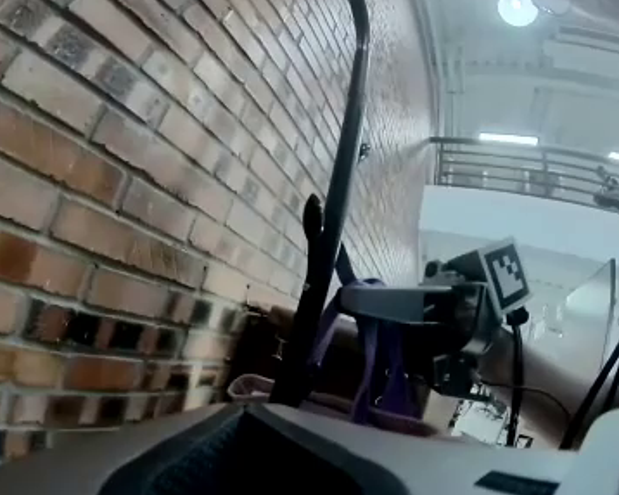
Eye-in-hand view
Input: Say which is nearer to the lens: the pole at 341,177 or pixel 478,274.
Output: pixel 478,274
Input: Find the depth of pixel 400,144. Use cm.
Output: Close to 179.5 cm.
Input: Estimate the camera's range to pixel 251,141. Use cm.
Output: 48.2 cm.
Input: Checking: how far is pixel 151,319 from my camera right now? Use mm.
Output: It's 329 mm away.
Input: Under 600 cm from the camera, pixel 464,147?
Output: yes
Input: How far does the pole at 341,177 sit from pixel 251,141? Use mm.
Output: My estimate is 273 mm.
